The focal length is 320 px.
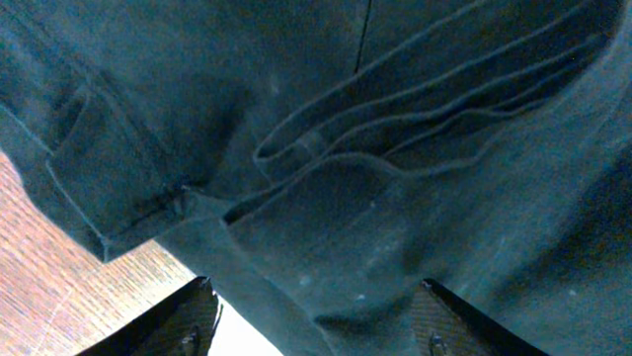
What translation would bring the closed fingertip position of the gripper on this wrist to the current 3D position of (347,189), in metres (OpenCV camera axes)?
(0.010, -0.031, 0.001)

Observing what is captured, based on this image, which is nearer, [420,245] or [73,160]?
[73,160]

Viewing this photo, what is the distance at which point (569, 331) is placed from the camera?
0.114 m

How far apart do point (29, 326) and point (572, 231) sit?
8.17 inches

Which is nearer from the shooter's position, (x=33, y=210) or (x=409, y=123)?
(x=409, y=123)

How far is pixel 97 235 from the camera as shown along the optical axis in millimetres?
91

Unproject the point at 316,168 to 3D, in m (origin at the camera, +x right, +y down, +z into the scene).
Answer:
(0.001, -0.002, 0.093)

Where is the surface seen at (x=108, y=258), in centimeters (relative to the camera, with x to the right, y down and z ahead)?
(-6.1, 2.4, 9.5)

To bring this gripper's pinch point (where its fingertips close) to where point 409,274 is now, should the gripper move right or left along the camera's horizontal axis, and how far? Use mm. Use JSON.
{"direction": "right", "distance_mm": 33}

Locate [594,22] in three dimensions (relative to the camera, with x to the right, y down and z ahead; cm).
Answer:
(7.9, -4.3, 8.9)

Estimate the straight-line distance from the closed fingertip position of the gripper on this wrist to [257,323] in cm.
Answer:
5.1

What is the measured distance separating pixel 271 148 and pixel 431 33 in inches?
2.21

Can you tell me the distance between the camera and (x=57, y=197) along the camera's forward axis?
87 millimetres

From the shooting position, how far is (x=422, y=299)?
0.296 feet

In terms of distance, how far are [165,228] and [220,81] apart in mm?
51

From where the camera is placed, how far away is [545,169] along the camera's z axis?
0.342ft

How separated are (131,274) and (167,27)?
0.092 meters

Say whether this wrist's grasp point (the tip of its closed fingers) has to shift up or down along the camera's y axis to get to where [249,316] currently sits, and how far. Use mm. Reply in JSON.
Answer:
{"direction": "down", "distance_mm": 23}

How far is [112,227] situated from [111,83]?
0.043 metres

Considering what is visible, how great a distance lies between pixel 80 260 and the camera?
122 mm

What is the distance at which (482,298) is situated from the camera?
4.71 inches

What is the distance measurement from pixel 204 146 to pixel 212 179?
0.44 inches

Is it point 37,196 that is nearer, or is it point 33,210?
point 37,196

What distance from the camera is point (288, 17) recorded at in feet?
0.300

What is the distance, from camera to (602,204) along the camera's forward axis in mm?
104
